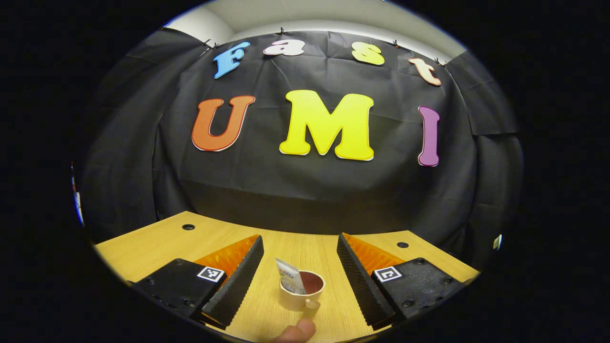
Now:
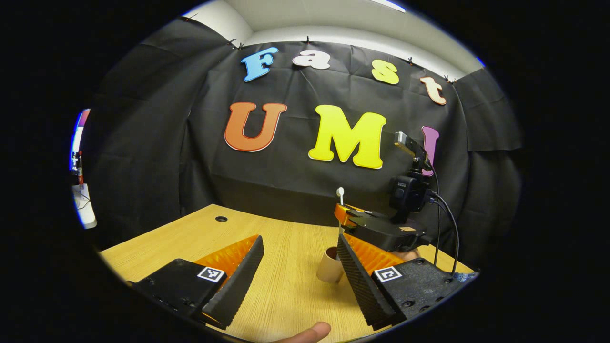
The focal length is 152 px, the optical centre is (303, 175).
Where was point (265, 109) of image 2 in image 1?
[232, 103]
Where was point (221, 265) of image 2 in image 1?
on the gripper
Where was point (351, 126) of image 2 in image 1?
[330, 111]
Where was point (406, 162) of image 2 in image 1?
[405, 151]
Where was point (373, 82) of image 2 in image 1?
[355, 63]
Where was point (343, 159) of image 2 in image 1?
[322, 151]
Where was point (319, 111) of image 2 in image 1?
[290, 97]
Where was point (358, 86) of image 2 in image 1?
[337, 68]
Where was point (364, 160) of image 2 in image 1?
[349, 151]
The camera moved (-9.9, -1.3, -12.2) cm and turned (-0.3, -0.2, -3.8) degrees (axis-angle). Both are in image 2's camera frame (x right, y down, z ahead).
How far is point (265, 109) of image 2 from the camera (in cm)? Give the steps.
In image 1: (232, 103)
Lens distortion: too large to triangulate
Estimated depth ~ 67.0 cm
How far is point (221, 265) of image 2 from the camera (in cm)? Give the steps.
In image 1: it moves with the camera, so can't triangulate
Estimated depth ~ 7.8 cm
